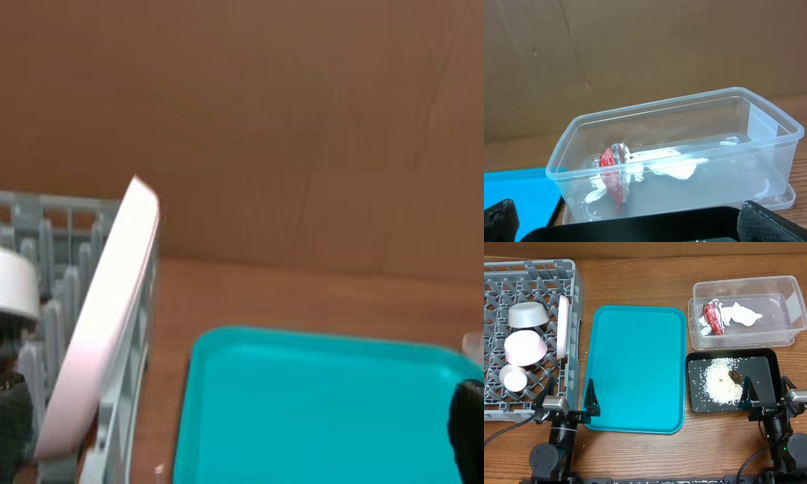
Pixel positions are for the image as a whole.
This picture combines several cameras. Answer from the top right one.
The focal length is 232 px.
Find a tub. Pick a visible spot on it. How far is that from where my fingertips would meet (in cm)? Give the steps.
Where the fingertips would meet: at (626, 212), depth ≈ 9.5 cm
Tub: at (758, 157), depth ≈ 26.3 cm
Ahead = object depth - fingertip depth = 26.3 - 9.5 = 16.8 cm
Right of the fingertips ≈ 15.0 cm
Down from the fingertips ≈ -0.1 cm
Straight-line distance = sqrt(ahead^2 + right^2 + down^2) = sqrt(16.8^2 + 15.0^2 + (-0.1)^2) = 22.5 cm
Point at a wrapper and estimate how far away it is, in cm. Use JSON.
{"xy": [615, 174], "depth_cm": 27.2}
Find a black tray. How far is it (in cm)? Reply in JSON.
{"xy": [643, 228], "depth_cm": 27.9}
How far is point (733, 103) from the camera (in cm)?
41.3
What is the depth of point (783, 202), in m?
0.29
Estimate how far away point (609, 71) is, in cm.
58.1
